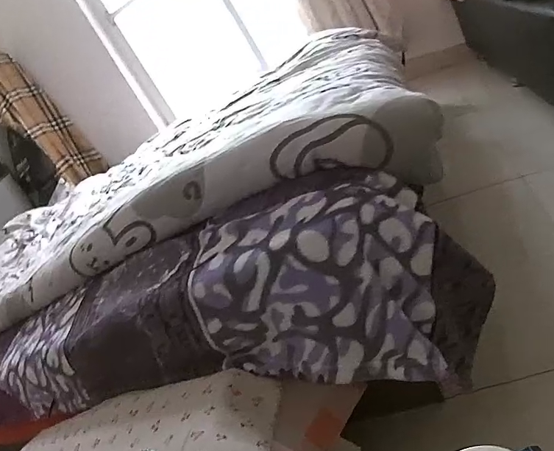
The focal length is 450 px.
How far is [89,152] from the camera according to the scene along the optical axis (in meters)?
2.823

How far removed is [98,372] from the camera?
61.6 centimetres

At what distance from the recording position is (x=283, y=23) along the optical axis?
2.374m

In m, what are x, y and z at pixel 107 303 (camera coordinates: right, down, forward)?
(-0.254, 0.104, 0.638)

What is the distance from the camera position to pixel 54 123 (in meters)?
2.638

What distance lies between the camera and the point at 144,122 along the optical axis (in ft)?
9.026

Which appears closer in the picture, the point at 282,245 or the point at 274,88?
the point at 282,245

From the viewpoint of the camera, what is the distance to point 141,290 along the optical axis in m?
0.604

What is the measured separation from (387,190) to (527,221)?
1.714 ft

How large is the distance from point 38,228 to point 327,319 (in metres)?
1.901

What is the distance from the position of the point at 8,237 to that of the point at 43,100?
110.0 centimetres

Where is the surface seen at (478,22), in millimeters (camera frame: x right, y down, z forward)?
(759, -870, 1590)

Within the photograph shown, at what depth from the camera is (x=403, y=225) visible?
47.9 centimetres

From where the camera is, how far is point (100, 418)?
1.840 feet

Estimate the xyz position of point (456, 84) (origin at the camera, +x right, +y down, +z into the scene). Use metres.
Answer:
(0.777, -0.678, 1.894)

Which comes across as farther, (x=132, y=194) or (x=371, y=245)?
(x=132, y=194)

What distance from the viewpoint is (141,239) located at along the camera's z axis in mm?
694

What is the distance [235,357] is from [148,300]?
13.8 centimetres

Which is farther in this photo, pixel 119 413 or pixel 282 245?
pixel 119 413

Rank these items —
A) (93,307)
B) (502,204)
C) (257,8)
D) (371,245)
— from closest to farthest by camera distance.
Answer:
1. (371,245)
2. (93,307)
3. (502,204)
4. (257,8)

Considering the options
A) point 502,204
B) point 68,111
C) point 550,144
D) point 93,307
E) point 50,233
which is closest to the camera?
point 93,307

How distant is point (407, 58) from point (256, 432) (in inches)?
87.36

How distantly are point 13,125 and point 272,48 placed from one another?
5.153 ft
